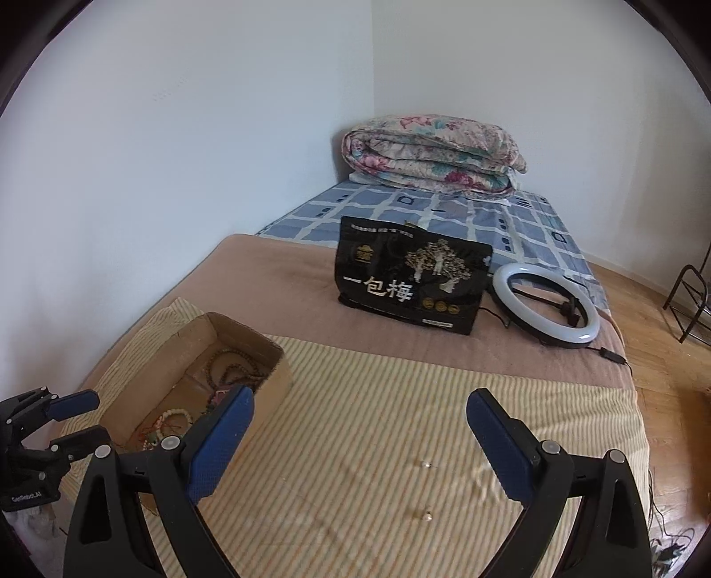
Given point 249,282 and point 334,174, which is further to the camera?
point 334,174

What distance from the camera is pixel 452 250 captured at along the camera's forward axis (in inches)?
14.26

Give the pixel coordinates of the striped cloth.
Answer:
(400, 400)

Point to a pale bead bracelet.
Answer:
(173, 420)

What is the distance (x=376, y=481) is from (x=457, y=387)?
16.3cm

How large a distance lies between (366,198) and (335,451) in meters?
0.868

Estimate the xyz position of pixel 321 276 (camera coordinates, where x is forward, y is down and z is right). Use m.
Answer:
(0.541, -0.065, -0.073)

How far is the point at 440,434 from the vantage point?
288mm

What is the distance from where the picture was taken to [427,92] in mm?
1079

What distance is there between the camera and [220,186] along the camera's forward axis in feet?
1.922

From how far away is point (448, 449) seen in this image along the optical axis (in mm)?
272

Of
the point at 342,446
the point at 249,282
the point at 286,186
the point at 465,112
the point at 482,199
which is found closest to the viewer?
the point at 342,446

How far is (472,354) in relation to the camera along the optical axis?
38.4 centimetres

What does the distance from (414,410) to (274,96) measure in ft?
2.905

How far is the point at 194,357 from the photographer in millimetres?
363

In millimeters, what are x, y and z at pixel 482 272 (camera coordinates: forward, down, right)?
(357, -52, 176)

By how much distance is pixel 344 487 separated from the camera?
246 mm

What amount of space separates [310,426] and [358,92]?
1.426 meters

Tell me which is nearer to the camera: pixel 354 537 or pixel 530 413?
pixel 354 537
